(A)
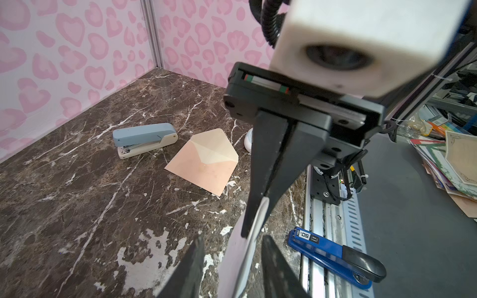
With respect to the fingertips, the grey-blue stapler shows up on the left side of the frame.
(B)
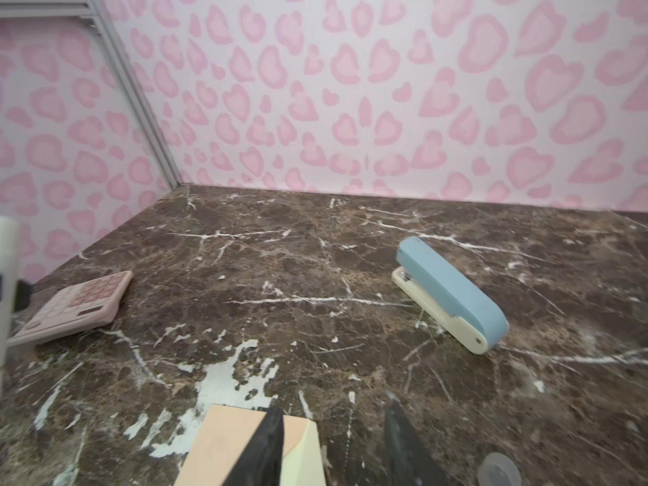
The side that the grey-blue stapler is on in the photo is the right.
